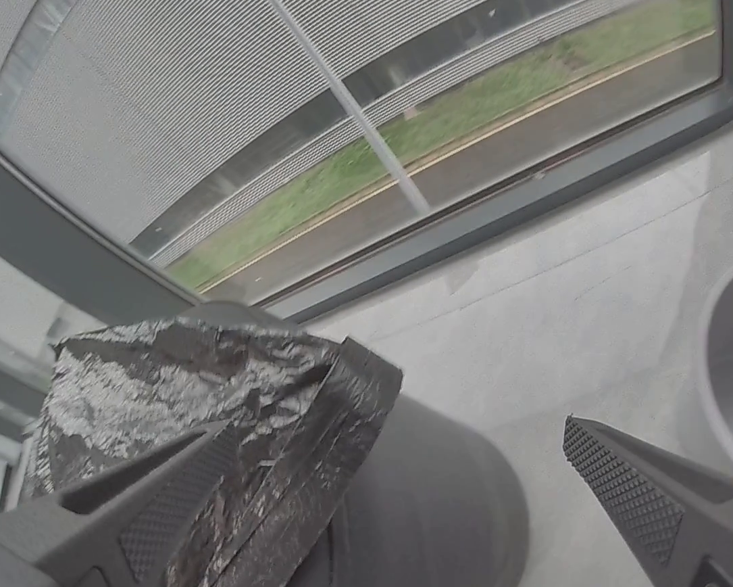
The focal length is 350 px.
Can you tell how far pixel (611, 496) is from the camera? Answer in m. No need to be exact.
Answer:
approx. 0.07 m
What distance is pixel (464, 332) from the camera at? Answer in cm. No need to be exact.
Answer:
approx. 61 cm
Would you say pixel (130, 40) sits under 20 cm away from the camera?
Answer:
no
